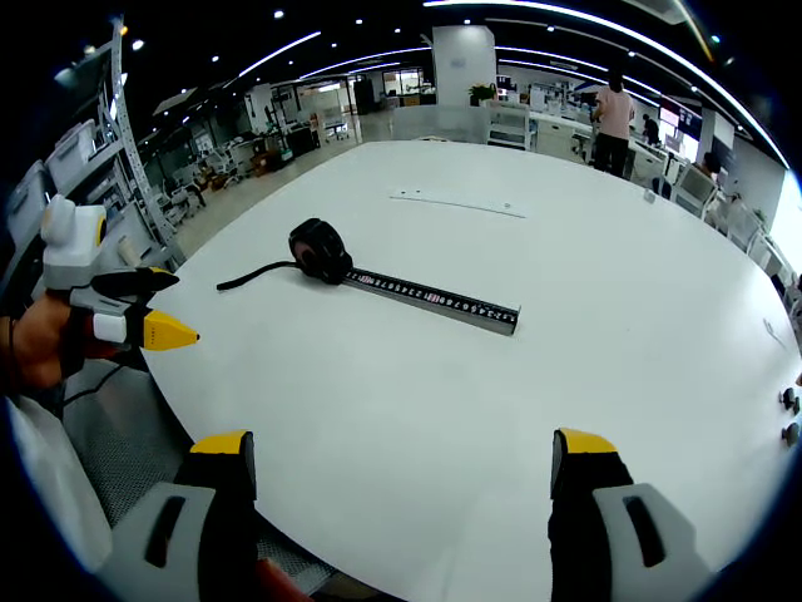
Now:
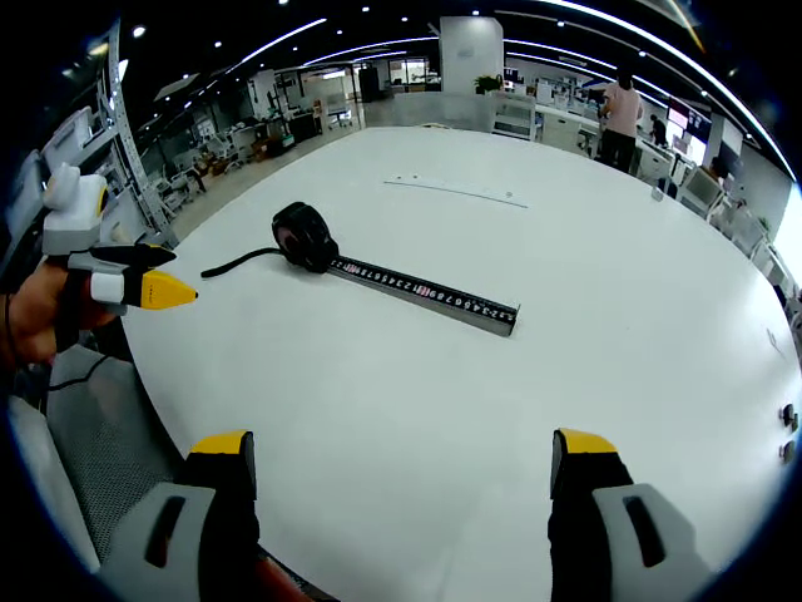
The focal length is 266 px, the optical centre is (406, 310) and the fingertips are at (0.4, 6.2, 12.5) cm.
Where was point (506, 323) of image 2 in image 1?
[509, 324]
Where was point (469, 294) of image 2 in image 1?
[474, 299]
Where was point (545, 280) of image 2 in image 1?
[543, 284]
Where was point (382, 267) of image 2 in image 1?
[395, 278]
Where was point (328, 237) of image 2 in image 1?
[343, 251]
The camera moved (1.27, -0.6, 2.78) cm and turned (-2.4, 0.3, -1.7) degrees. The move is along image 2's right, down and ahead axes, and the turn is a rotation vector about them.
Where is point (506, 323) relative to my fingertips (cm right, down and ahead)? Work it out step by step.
In image 1: (509, 324)
Lens distortion: small
Without the rotation = (509, 324) rotated by (2.4, -0.3, 1.7) degrees = (507, 316)
Shift in y = 316 - 323 = -7 px, too small to triangulate
Depth by eye: about 24.6 cm
Right of the camera: about 9.8 cm
Down from the camera: about 1.3 cm
Offset = (right, down, depth) - fingertips = (9.8, 1.3, 24.6) - (0.4, 6.2, 12.5) = (9.4, -4.9, 12.1) cm
If I closed now, would that point be between the fingertips? no
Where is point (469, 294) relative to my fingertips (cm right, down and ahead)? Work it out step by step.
In image 1: (474, 299)
Lens distortion: small
Without the rotation = (474, 299) rotated by (2.4, -0.3, 1.7) degrees = (473, 290)
Shift in x = 473 - 469 = 4 px, too small to triangulate
Depth by eye: about 27.3 cm
Right of the camera = (x - centre x) * depth / focal length = (469 - 406) * 27.3 / 266 = 6.5 cm
Down from the camera = (y - centre y) * depth / focal length = (294 - 310) * 27.3 / 266 = -1.6 cm
Offset = (right, down, depth) - fingertips = (6.5, -1.6, 27.3) - (0.4, 6.2, 12.5) = (6.1, -7.8, 14.8) cm
If I closed now, would that point be between the fingertips? no
